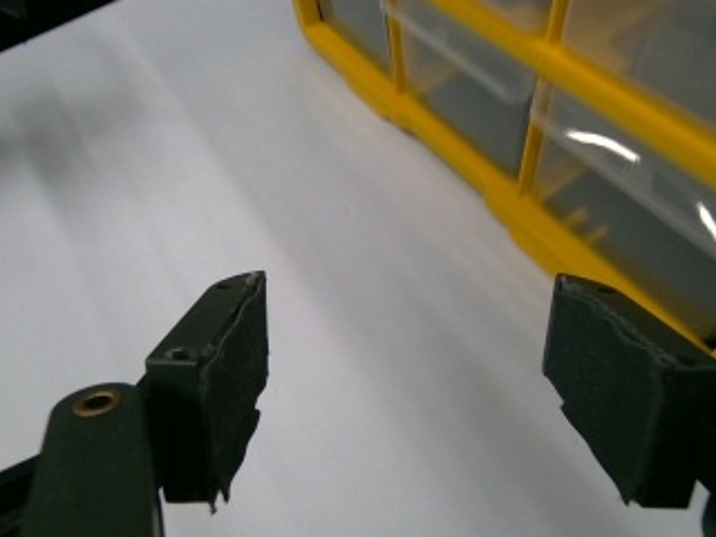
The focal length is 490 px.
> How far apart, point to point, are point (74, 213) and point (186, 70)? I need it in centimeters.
About 16.7 centimeters, straight-line.
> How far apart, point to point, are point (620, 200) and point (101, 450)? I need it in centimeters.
About 22.0 centimeters, straight-line.
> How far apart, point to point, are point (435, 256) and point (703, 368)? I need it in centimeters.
About 22.6 centimeters, straight-line.
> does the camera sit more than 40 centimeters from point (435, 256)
no
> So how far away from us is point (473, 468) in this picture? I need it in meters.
Maybe 0.227 meters.
